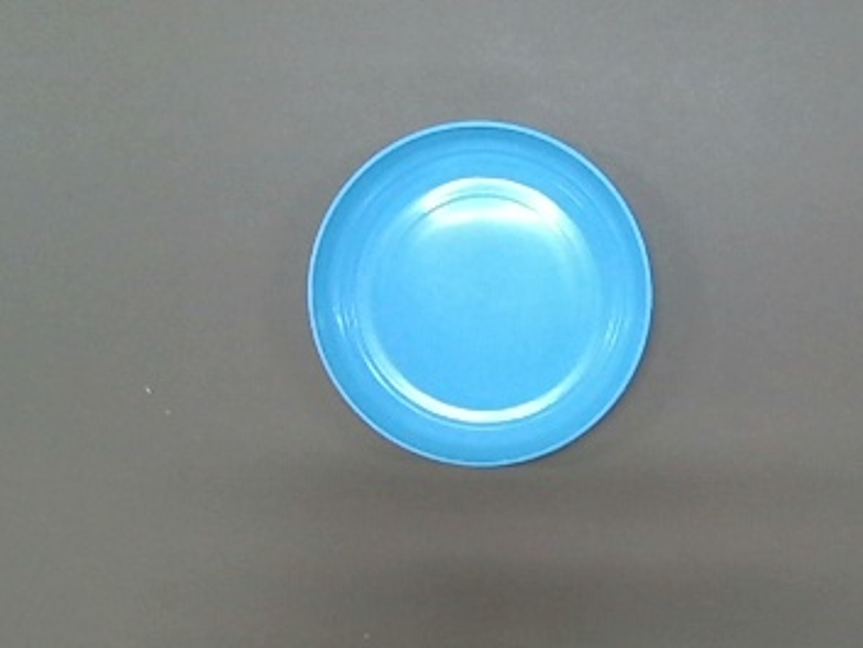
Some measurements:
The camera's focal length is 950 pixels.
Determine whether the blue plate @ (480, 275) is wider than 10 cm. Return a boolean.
True
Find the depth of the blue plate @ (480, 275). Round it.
56 cm
